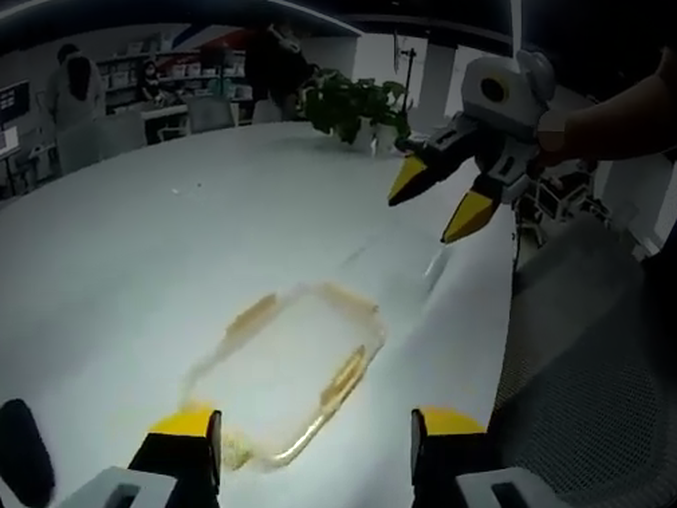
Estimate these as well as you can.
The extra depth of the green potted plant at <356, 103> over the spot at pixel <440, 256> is 0.37 metres.
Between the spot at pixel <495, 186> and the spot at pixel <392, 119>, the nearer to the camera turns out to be the spot at pixel <495, 186>.
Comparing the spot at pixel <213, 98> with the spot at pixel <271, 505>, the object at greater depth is the spot at pixel <213, 98>.
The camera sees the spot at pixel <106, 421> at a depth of 0.13 metres.
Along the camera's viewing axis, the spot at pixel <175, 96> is 3.96 metres out.
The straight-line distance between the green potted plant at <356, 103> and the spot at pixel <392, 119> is 0.14 metres.
